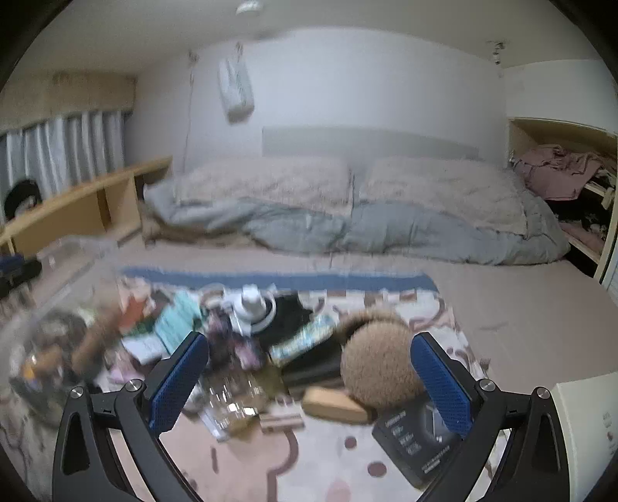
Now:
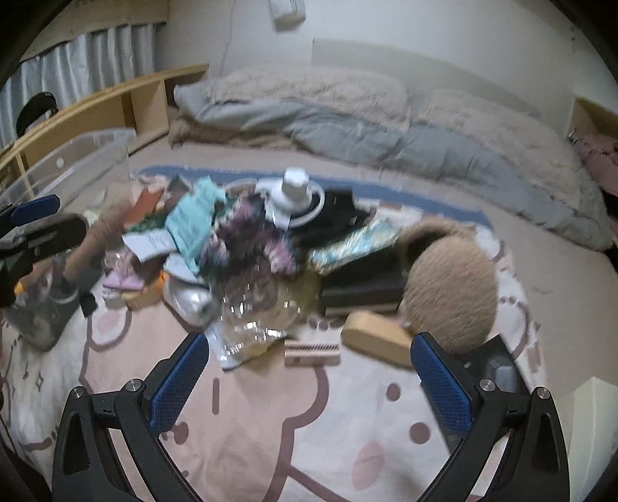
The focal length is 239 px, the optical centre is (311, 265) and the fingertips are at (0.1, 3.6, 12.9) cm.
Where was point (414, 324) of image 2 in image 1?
[353, 392]
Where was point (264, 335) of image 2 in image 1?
[242, 414]
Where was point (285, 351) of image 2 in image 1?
[261, 424]
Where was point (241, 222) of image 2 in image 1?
[215, 334]
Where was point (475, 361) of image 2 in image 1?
[410, 410]
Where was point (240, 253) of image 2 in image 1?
[218, 356]
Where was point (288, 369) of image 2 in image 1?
[265, 436]
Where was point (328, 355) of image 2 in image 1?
[293, 423]
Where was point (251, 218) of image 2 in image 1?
[222, 330]
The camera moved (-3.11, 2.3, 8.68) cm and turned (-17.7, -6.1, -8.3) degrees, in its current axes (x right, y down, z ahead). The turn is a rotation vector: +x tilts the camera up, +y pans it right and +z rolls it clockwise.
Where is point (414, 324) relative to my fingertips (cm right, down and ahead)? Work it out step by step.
Match in image 1: (353, 392)
Lens distortion: too large to triangulate
Depth ≈ 19.7 cm
Right of the camera ≈ 9.3 cm
Down from the camera ≈ 5.3 cm
From the fingertips = (right, down, depth) − fingertips = (9.3, 5.3, 19.7) − (0.1, 3.6, 12.9) = (9.2, 1.7, 6.8) cm
Would the fingertips close on that exact spot? no
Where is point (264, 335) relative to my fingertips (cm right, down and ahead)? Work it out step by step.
Match in image 1: (242, 414)
Lens distortion: too large to triangulate
Depth ≈ 18.9 cm
Right of the camera ≈ -3.9 cm
Down from the camera ≈ 5.8 cm
From the fingertips = (right, down, depth) − fingertips = (-3.9, 5.8, 18.9) − (0.1, 3.6, 12.9) = (-4.0, 2.2, 6.0) cm
Would the fingertips close on that exact spot? no
